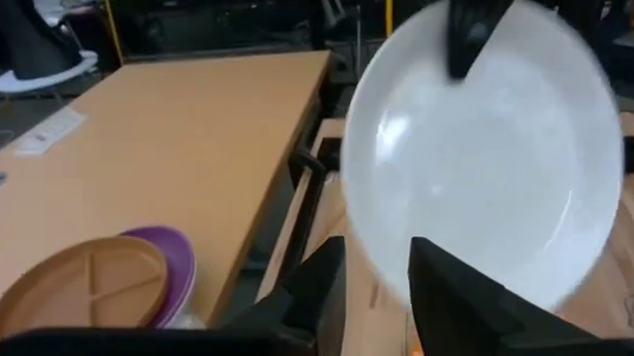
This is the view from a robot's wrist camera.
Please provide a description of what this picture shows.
A white plate is held up in front of the camera near black gripper fingers, while an orange-brown divided dish and a purple dish sit on a light wooden table to the left.
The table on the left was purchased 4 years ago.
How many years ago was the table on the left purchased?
The table on the left was purchased 4 years ago.
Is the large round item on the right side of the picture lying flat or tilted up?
It is tilted up, with its broad face turned towards the camera.
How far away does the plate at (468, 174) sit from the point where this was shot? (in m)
about 0.275 metres
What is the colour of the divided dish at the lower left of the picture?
Orange-brown
